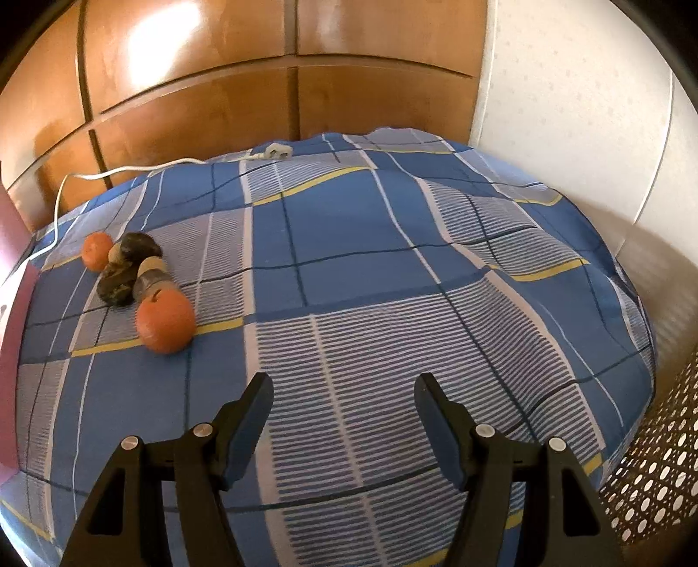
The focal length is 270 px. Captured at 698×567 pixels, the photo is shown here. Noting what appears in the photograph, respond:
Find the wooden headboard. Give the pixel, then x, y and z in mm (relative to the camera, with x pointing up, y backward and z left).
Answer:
(196, 109), at (330, -314, 248)

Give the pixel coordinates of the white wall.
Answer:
(589, 109)

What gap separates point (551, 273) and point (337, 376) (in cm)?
21.2

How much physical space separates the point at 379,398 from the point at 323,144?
0.41m

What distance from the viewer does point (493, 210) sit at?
215 mm

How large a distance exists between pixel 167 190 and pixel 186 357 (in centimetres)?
27.8

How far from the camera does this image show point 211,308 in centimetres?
16.7

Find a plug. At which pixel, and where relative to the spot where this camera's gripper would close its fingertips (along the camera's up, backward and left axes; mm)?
(275, 152), offset (241, -184, 92)

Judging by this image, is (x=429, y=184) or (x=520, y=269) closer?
(x=520, y=269)

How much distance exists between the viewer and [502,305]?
158 mm

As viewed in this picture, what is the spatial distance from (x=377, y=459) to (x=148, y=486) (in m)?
0.09

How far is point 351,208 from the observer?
0.794 feet

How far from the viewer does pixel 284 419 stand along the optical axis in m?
0.12

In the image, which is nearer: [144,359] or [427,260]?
[144,359]

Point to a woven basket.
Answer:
(654, 458)

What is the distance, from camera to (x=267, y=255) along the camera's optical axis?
20.3 centimetres

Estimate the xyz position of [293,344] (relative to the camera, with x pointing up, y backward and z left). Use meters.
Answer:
(-0.023, -0.150, 0.028)

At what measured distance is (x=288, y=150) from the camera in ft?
1.05

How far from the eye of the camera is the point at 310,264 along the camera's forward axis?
0.642 ft

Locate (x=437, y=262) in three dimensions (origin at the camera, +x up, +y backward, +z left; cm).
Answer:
(3.3, -20.1, -7.4)
